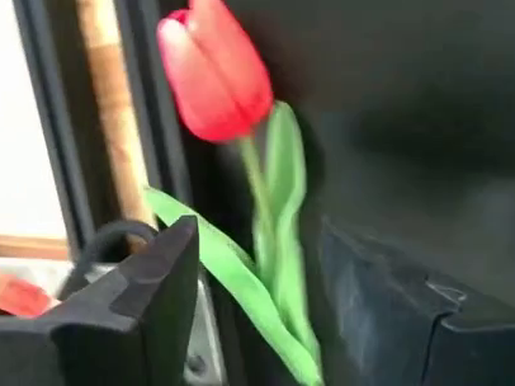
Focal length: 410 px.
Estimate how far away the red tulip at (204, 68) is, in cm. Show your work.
True span: about 3.2 cm
Edges: (169, 81), (256, 51)
Apparent span = sqrt((256 - 169)^2 + (81 - 51)^2) = 92 px
Depth = focal length * true span / apparent span = 410 * 3.2 / 92 = 14.3 cm
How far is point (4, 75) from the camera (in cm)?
20.4
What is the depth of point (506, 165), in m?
0.128
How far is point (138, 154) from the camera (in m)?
0.175
